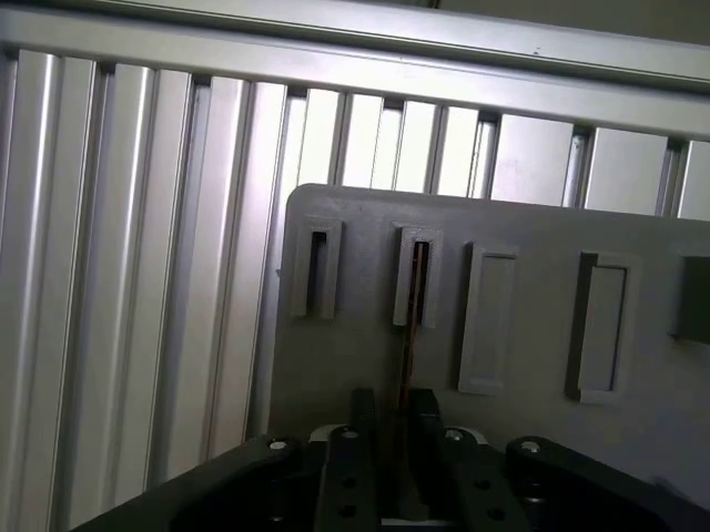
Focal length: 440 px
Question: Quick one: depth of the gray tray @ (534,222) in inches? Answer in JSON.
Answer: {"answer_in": 6.8}

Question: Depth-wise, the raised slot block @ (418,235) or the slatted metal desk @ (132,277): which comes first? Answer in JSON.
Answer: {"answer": "raised slot block"}

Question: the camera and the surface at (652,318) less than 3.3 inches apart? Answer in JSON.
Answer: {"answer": false}

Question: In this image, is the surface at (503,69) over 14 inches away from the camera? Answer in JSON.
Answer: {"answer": false}

